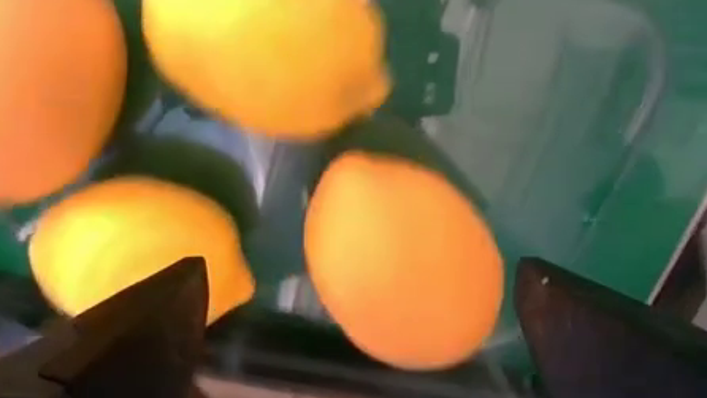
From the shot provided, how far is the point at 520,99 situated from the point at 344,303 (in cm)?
9.8

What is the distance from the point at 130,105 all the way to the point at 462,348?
0.138 m

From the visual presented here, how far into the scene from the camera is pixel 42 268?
0.508ft

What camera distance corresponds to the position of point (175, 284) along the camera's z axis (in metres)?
0.088

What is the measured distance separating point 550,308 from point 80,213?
0.428 ft

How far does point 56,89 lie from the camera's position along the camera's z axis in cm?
12.1

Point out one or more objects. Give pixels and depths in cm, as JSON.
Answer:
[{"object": "lemons", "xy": [405, 254], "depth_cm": 14.7}]

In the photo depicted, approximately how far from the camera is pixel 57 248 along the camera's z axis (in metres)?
0.149

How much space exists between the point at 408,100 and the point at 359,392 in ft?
0.389

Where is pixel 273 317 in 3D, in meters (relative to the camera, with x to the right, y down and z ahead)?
(-0.034, 0.050, 0.216)

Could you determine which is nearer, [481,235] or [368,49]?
[368,49]

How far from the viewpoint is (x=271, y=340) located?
0.690 ft

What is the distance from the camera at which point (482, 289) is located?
0.160 meters

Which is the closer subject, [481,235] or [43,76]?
[43,76]

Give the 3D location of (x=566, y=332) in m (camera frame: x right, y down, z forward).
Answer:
(0.036, 0.023, 0.090)

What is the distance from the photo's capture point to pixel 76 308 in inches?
5.91

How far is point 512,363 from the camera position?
0.234m

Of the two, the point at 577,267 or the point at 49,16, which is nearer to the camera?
the point at 49,16
